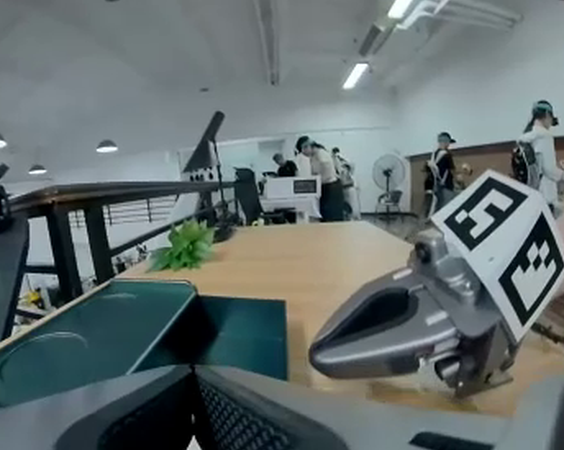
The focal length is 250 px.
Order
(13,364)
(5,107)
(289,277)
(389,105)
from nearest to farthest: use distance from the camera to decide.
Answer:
(13,364) < (289,277) < (5,107) < (389,105)

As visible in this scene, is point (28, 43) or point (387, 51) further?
point (387, 51)

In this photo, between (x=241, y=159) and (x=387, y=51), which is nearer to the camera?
(x=387, y=51)

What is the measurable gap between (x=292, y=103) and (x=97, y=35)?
434.2cm

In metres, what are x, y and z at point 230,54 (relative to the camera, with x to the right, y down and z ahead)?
(-0.801, -3.343, 4.307)

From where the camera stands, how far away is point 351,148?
20.263 feet

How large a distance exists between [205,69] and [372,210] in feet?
16.646

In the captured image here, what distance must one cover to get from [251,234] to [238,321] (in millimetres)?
717

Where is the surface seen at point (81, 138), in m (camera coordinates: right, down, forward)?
(-4.757, -2.326, 4.617)

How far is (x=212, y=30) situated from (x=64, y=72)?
9.195ft

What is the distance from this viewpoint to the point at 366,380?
0.243m

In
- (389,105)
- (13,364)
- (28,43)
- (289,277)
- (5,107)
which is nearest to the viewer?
(13,364)

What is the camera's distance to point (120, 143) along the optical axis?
4.951 m

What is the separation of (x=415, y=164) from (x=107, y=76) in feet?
22.968

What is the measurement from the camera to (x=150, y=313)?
235 mm

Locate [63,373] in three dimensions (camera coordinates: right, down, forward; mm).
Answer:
(-162, 119, 121)

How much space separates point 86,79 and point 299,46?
4.188 metres

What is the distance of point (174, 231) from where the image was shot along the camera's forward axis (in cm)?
60.3

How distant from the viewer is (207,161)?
93.1cm

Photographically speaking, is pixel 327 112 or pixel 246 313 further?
pixel 327 112

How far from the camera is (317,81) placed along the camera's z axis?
18.985 ft

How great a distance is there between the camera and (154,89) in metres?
4.776

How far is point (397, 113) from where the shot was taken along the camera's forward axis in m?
6.064
